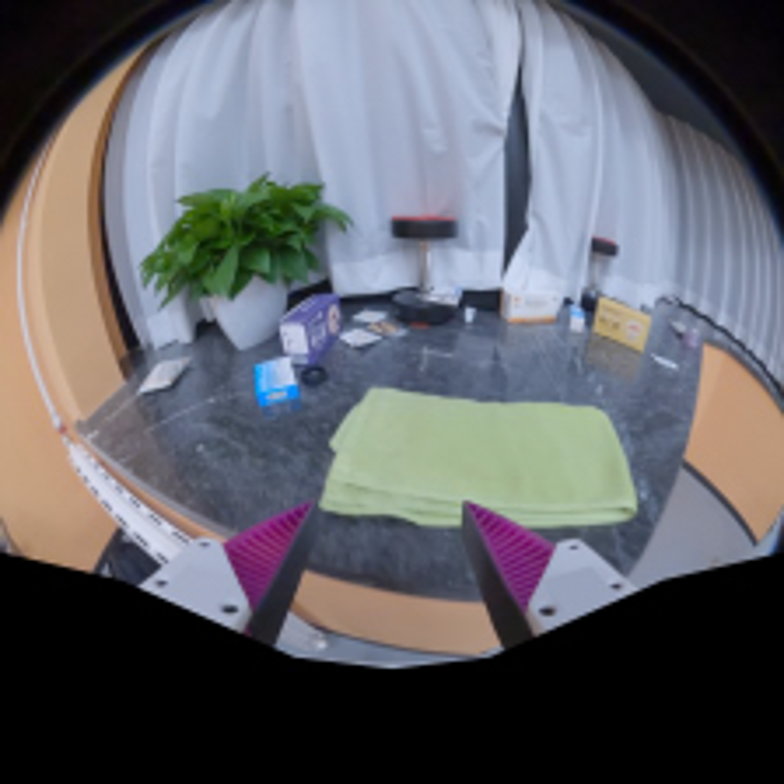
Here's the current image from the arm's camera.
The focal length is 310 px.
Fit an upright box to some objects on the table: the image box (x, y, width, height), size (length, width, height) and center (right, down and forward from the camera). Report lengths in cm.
green folded towel: [322, 388, 315, 140], [39.0, 20.2, 2.9], [12.2, 8.0, 36.8] cm

